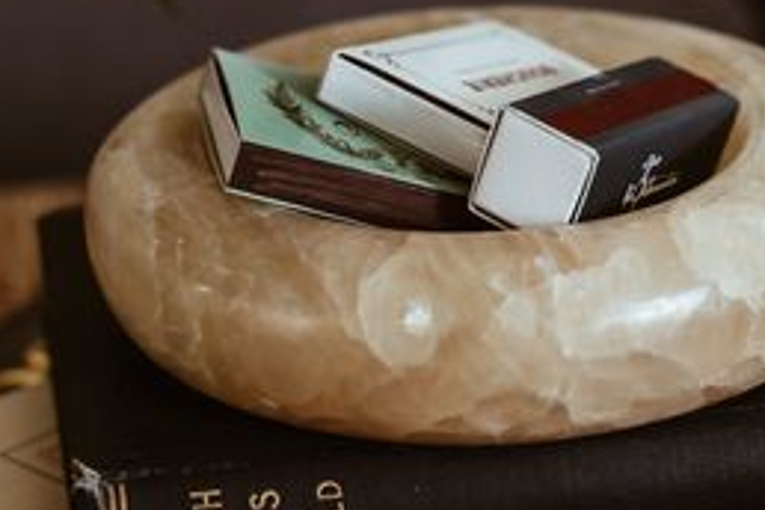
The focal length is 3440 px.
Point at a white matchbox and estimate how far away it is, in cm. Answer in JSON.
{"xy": [446, 84], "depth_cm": 63.8}
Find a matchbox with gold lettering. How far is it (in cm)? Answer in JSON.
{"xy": [603, 146], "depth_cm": 60.8}
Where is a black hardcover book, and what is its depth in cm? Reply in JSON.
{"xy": [665, 487], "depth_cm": 61.3}
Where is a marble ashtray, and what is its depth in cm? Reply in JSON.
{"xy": [496, 286], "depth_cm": 59.7}
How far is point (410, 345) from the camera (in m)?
0.596
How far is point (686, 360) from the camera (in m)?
0.607
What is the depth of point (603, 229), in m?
0.604
